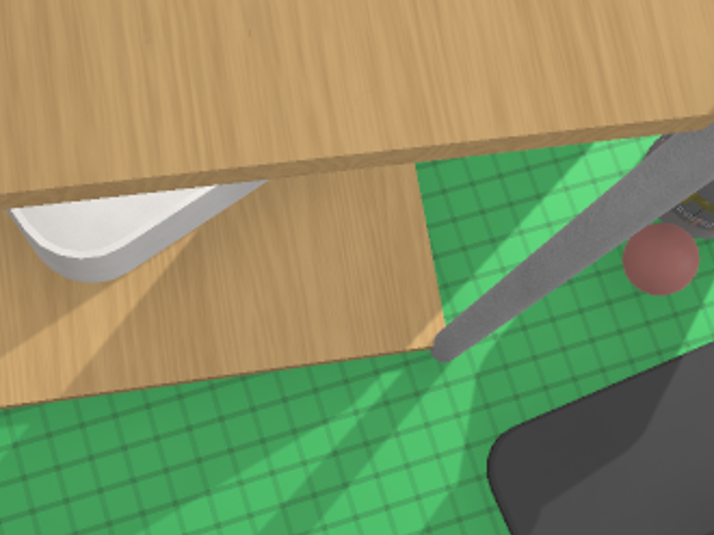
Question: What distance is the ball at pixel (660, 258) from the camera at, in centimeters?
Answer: roughly 54.5 cm

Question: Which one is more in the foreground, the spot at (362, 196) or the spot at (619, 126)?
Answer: the spot at (619, 126)

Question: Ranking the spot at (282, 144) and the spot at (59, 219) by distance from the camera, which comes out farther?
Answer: the spot at (59, 219)

